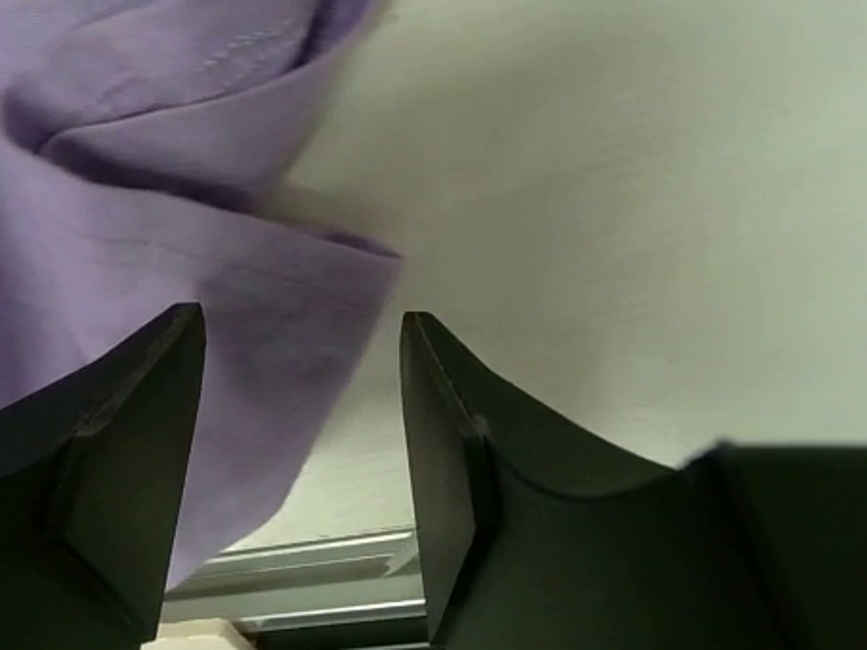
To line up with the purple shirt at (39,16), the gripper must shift left.
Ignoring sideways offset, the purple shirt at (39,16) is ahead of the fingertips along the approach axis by 4 cm.
